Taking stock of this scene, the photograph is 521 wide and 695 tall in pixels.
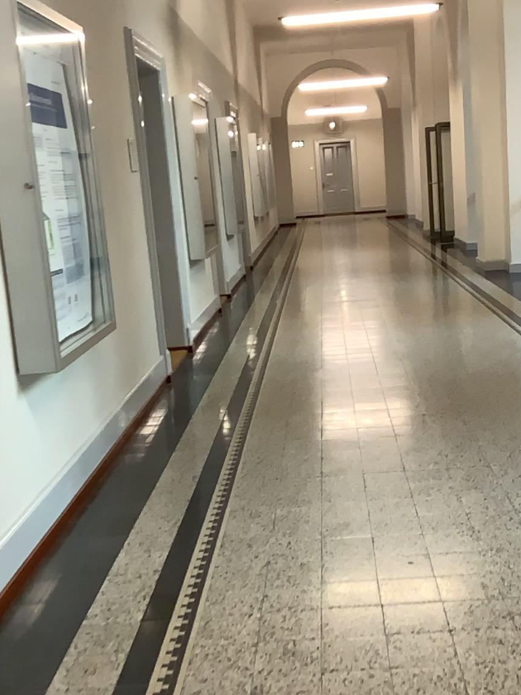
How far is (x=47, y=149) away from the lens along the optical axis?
4.22m

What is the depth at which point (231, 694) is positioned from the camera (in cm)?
273

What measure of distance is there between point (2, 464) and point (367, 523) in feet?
4.73

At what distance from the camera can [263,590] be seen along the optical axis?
338 cm

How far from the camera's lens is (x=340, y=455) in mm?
4804

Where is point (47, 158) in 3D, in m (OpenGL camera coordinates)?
(-0.92, 0.82, -4.21)

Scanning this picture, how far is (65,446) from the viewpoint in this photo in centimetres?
443

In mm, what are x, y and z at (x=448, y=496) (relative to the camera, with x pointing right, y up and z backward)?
(813, -643, -4134)

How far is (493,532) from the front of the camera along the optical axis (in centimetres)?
370

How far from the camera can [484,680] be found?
266 centimetres

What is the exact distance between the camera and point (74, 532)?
414 centimetres

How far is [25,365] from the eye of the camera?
3824 millimetres

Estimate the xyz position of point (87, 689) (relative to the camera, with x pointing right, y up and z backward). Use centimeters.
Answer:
(-50, -99, -283)
